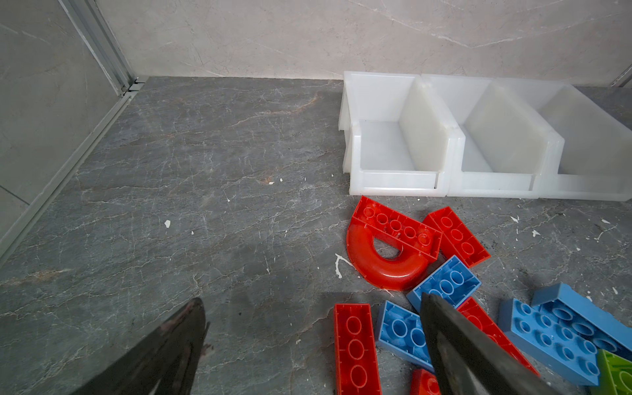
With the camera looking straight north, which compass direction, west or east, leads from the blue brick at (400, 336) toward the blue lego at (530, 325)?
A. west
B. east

B

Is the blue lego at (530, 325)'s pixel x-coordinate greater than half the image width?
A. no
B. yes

B

